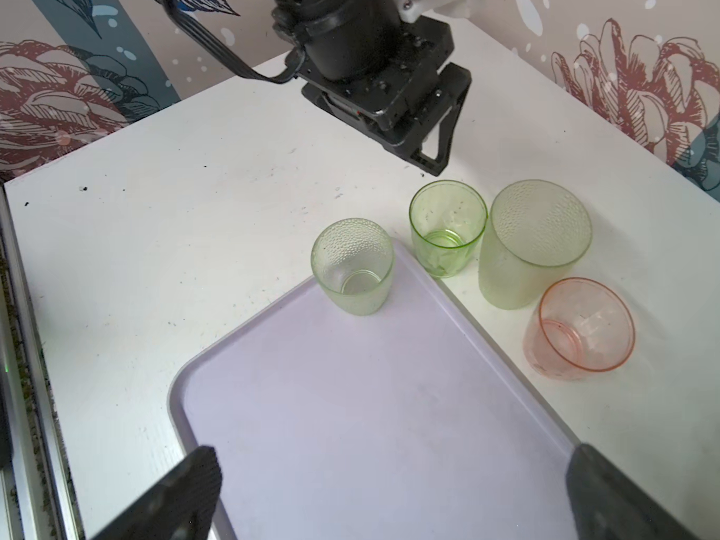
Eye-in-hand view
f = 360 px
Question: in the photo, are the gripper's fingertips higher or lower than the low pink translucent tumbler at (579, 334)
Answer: In the photo, the gripper's fingertips appear lower than the low pink translucent tumbler at (579, 334).

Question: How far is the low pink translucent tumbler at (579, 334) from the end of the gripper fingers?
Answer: Something like 307mm.

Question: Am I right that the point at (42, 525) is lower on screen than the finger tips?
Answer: Yes.

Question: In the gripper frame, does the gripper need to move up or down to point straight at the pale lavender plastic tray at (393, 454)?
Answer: It's down.

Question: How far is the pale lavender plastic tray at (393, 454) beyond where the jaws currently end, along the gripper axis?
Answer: Close to 143mm.

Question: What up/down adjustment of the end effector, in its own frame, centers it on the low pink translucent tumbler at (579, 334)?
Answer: It's 127mm down in the gripper's frame.

